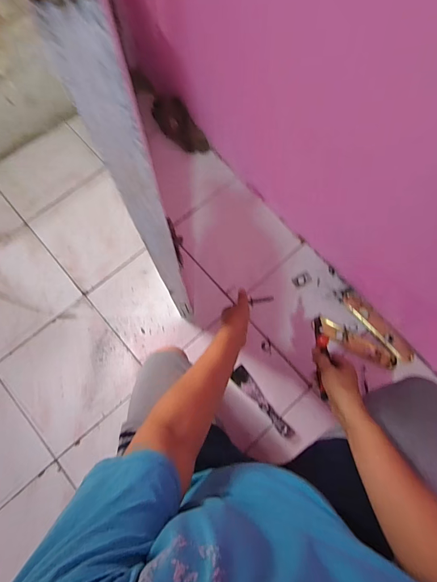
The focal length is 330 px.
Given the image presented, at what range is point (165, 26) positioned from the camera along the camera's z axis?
841 millimetres

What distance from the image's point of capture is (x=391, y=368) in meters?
0.89

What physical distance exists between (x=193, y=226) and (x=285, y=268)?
30.1 cm

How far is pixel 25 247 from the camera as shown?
97.2 centimetres

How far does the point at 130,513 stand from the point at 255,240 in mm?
773

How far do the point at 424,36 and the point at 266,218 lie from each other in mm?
529

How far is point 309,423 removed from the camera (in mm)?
827

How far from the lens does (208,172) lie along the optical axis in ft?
3.41

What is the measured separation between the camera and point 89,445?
2.746 feet

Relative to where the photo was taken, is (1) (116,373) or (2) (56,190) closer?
(1) (116,373)

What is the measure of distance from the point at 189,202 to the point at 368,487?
83.7 cm

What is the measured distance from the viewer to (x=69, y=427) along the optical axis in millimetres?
844

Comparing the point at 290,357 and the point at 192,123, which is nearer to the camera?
the point at 290,357

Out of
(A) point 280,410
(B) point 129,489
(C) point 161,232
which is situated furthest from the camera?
(A) point 280,410

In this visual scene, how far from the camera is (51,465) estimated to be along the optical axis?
825 millimetres

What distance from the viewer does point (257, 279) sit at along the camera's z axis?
0.95 m

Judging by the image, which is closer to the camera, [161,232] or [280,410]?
[161,232]

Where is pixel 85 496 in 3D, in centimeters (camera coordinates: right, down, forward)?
(-13.3, 20.6, 33.0)

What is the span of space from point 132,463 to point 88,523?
7.7 centimetres

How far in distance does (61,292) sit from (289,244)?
667mm

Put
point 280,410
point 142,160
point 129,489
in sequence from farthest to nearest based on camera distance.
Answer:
point 280,410
point 129,489
point 142,160

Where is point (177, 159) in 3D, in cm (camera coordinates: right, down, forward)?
(-13.3, -43.1, 107.2)

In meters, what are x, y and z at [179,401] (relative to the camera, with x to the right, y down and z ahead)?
(-0.054, 0.153, 0.455)
